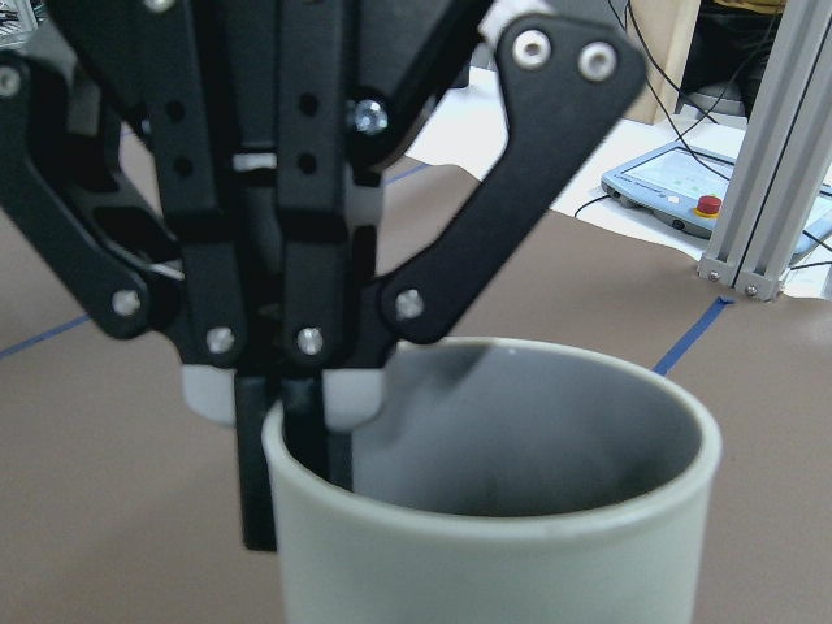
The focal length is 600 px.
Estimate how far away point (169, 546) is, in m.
0.351
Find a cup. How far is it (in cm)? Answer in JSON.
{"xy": [533, 477], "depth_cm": 16.1}
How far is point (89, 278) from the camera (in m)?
0.116
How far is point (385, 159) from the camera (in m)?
0.108
